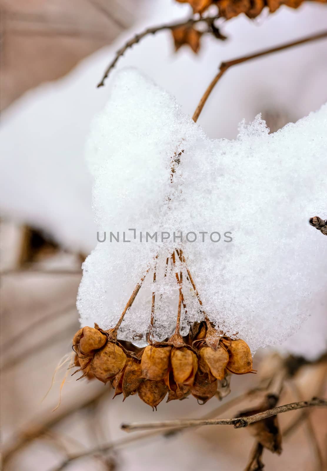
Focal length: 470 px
Next: overall length of the cluster of seed pods located at (163, 363). A rough figure will do. Answer: 4 cm
Checking: how far is the dried seed pod located at (131, 377) from my camera right now? A rough figure will do. Answer: 10 cm
Estimate how far the cluster of seed pods located at (163, 363) lies from the dried seed pod located at (131, 377) in the physical scene. A rough figure will do. Answer: 1 cm
